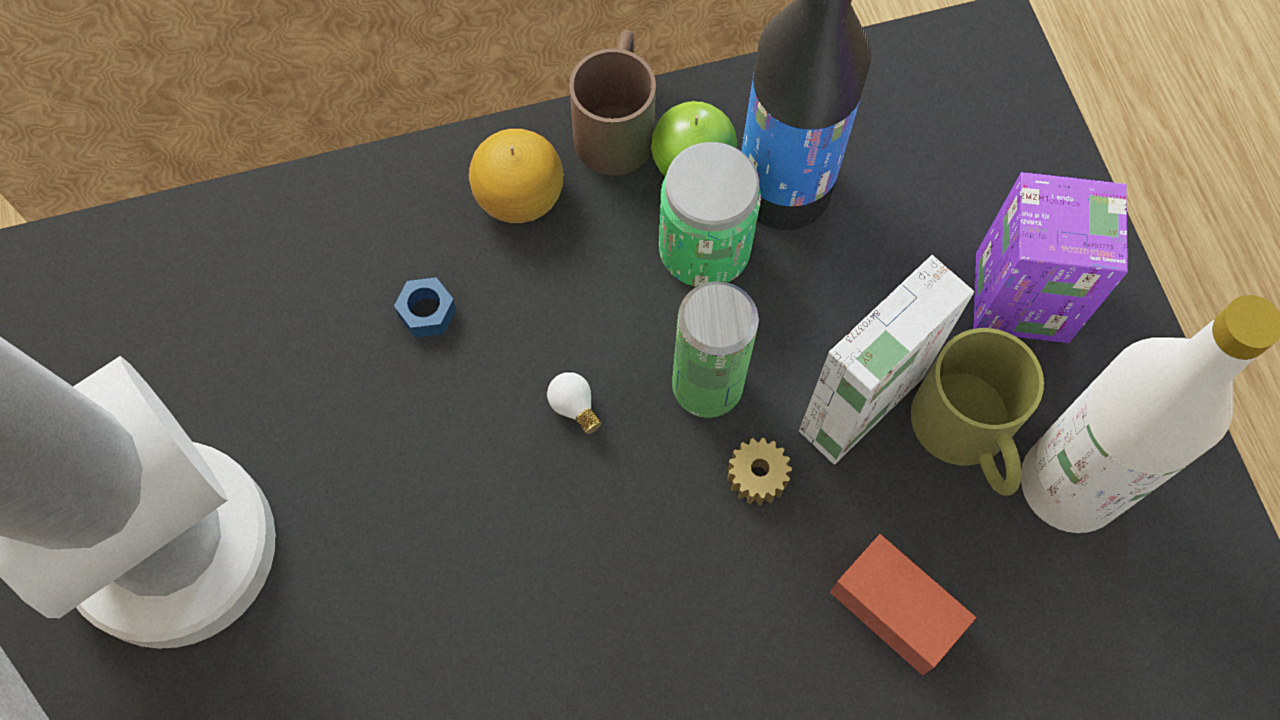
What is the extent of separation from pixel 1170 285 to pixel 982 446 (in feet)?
3.69

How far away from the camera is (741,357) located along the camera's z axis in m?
0.88

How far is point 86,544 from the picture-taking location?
2.414ft

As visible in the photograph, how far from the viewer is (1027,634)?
0.92 m

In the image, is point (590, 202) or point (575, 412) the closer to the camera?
point (575, 412)

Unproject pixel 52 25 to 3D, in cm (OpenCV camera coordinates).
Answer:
(-58.6, -33.3, 131.2)

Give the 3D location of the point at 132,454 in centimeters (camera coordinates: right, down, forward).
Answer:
(-28.2, 5.3, 73.2)

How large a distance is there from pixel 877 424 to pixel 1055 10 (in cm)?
134.1

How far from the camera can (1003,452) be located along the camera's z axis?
2.946 feet

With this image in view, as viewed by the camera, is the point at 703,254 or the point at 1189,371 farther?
the point at 703,254

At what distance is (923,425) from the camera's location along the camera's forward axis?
0.95 meters

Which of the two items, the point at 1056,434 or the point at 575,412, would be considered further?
the point at 575,412

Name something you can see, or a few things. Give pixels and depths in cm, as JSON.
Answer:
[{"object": "nut", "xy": [423, 292], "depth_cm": 100.4}, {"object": "mug", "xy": [983, 394], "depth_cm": 98.5}]

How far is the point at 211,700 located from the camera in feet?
2.96

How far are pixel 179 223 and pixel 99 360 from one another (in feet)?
0.41

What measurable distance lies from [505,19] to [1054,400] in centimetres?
81.0

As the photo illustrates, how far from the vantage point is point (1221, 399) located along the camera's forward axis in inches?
29.42

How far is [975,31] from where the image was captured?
1.11m
